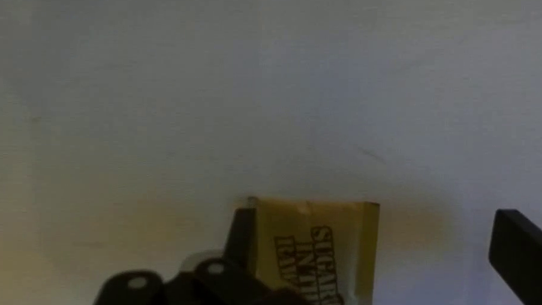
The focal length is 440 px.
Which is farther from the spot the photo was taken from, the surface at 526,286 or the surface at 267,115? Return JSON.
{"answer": "surface at 267,115"}

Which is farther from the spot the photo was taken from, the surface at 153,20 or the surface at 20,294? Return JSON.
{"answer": "surface at 20,294"}

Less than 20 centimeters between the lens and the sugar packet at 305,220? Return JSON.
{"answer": true}

